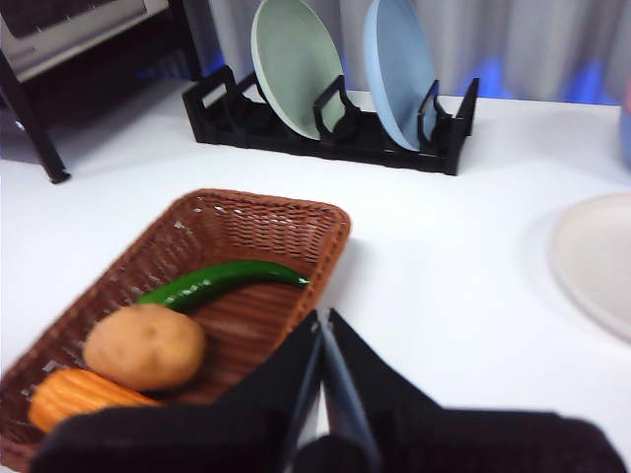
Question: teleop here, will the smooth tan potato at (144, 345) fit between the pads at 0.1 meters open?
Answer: Yes.

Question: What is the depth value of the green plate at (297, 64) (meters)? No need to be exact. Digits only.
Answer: 0.64

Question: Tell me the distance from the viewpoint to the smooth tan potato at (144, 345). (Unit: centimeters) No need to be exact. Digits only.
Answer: 32

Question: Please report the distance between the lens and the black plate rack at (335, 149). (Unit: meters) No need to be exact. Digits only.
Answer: 0.63

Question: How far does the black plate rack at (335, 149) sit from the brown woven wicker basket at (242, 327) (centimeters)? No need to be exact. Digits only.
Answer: 32

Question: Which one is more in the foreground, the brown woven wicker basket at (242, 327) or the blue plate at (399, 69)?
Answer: brown woven wicker basket

